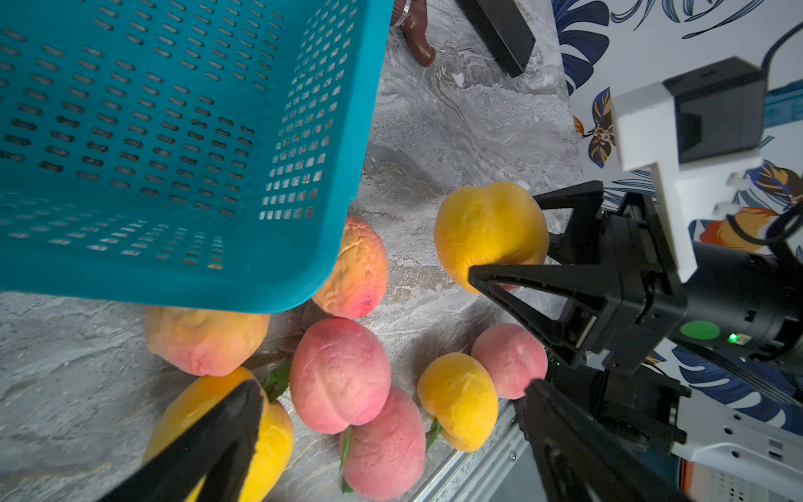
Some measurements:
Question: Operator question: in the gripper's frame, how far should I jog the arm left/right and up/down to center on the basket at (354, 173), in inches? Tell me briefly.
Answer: Shift 0.9 inches left and 1.8 inches up.

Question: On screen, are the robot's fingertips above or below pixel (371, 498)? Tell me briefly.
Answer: In the shot, the robot's fingertips are above pixel (371, 498).

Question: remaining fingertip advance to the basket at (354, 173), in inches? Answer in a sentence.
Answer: The approach depth from the fingertips to the basket at (354, 173) is about 3.7 inches.

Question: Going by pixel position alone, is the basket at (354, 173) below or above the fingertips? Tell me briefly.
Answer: The basket at (354, 173) appears above the fingertips in the camera image.

